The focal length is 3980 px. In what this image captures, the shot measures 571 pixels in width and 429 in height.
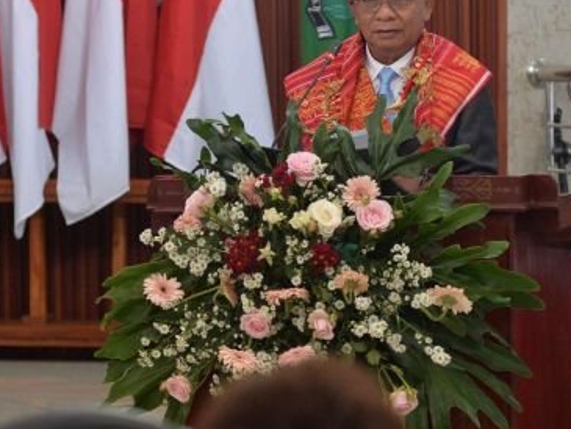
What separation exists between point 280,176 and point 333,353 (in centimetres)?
42

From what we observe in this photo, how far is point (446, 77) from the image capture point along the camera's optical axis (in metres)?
10.3

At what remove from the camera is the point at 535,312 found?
30.9 feet

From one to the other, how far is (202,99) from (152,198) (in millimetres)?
6613

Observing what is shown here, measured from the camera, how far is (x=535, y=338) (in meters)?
9.39

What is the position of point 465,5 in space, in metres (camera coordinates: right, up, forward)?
(0.75, 0.87, 16.63)

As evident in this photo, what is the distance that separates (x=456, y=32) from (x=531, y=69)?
73cm

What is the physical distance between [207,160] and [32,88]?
7061 mm

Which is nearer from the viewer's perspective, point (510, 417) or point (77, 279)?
point (510, 417)

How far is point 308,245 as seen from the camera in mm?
8715

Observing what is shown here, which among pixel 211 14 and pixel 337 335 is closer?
pixel 337 335

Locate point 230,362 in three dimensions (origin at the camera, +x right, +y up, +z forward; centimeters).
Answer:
(-12, -32, 851)

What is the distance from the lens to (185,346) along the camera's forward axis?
8.88 m

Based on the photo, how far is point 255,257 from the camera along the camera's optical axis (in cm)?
874

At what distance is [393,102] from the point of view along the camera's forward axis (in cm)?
1042

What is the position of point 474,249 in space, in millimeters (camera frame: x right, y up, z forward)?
(422, -79, 8881)

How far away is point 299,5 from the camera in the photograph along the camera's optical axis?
1692 cm

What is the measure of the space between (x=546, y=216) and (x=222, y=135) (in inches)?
30.8

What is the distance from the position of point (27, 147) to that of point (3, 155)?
23 cm

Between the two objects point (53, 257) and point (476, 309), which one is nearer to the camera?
point (476, 309)

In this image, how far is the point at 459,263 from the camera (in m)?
8.87
